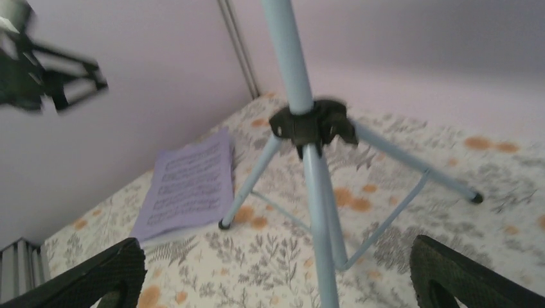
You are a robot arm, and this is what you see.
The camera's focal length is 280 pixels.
**Do I correct left or right to get aligned with the leg @ x=313, y=165?**
Right

**Could you estimate how far the leg @ x=313, y=165 is from the camera?**
7.8 inches

